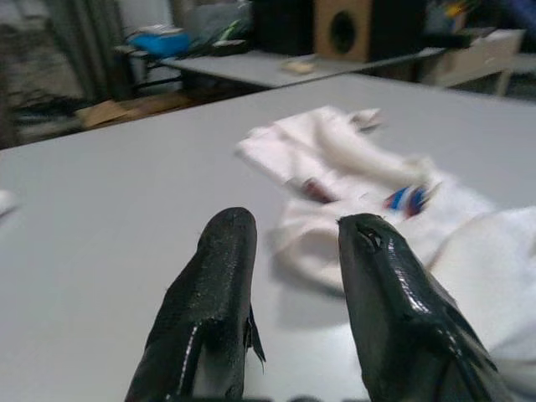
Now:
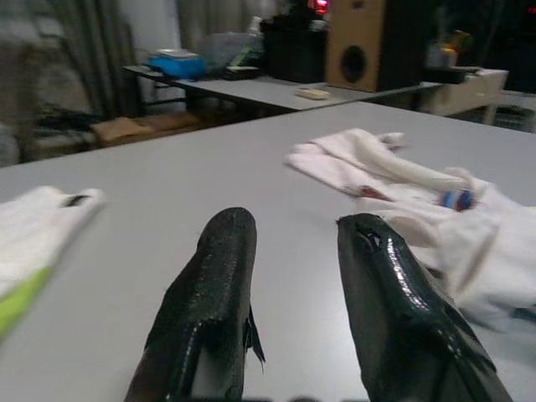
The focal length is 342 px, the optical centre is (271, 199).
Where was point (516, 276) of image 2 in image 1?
hidden
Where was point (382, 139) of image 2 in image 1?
[353, 118]
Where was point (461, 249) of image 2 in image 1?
hidden
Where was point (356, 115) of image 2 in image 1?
[338, 90]
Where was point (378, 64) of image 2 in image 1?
[369, 30]
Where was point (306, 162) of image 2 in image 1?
[257, 150]
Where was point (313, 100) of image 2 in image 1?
[297, 75]
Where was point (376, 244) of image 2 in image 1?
on the gripper
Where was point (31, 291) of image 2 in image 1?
out of view
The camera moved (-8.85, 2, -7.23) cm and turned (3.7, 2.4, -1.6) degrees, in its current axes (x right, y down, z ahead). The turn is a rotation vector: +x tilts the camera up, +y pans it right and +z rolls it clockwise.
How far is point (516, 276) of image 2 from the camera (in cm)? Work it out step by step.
Match in image 1: hidden, so can't triangulate
Depth: about 23.2 cm
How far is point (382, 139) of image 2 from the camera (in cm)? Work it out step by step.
Match in image 1: (353, 118)
Lens distortion: small
Corrected for the turn = (353, 118) rotated by (-3.7, -2.4, 1.6) degrees = (339, 144)
Shift in x = 339 - 382 = -43 px
Pixels from centre = 339 - 271 = 68 px
Depth = (focal length * move right - pixels from centre * move ahead) / shift = (342 * (-8.85) - 68 * (-7.23)) / (-43) = (-3026.7 - (-491.64)) / (-43) = -2535.06 / (-43) = 59.0 cm
